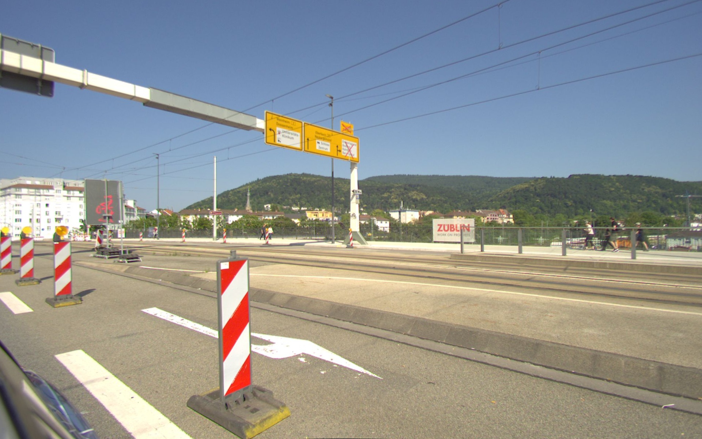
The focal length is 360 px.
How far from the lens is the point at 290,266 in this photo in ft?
36.7

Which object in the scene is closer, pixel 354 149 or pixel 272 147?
pixel 272 147

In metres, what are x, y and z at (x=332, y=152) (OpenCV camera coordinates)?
(-0.99, -4.73, 26.87)

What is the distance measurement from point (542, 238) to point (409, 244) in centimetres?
1583

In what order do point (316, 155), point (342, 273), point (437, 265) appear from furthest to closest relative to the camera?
1. point (316, 155)
2. point (437, 265)
3. point (342, 273)

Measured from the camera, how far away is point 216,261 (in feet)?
43.7

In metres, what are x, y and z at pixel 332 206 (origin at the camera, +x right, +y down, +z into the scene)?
(-1.09, -0.94, 30.93)

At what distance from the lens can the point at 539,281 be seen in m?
8.07

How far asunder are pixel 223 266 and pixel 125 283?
2.73 metres

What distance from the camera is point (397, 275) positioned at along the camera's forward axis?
348 inches

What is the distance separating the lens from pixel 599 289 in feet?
22.4

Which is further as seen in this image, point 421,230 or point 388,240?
point 388,240

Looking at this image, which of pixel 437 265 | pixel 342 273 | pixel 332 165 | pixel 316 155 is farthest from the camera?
pixel 332 165

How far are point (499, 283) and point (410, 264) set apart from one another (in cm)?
405

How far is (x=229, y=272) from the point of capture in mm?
9983

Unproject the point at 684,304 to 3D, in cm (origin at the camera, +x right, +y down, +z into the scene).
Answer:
(514, 127, 553)

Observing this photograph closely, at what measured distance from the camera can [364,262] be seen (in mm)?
12226

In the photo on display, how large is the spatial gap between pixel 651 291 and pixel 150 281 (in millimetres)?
11267

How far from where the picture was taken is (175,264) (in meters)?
12.2

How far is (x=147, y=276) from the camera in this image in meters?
10.2

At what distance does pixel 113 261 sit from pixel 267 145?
10.5 m

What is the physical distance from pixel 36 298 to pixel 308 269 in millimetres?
6131
